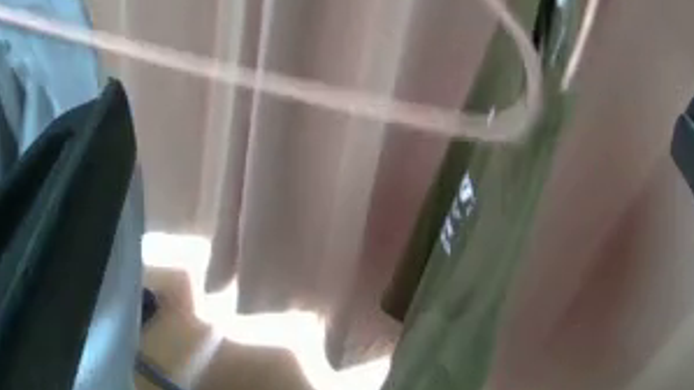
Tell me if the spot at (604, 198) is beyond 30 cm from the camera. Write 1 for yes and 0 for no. 1
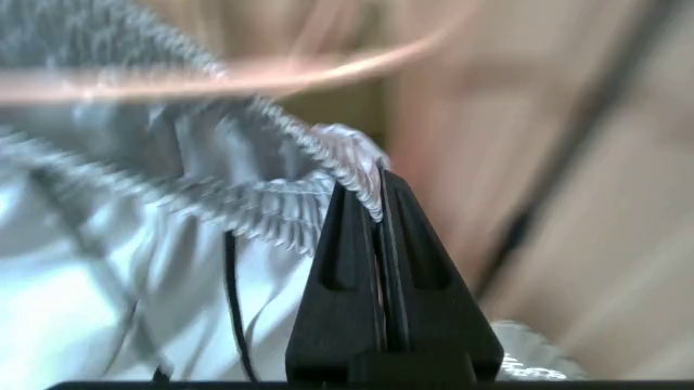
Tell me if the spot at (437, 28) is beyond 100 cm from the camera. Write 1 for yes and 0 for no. 0
